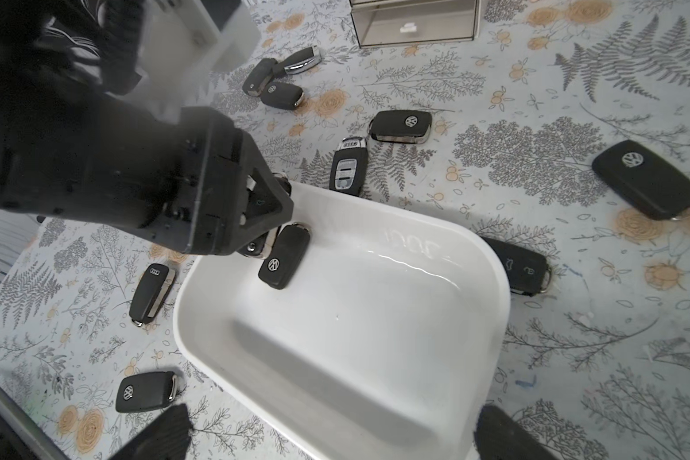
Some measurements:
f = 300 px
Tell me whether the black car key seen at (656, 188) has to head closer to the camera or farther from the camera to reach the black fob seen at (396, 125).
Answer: farther
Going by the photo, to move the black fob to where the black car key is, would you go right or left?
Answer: right
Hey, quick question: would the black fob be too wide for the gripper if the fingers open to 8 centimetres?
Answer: No
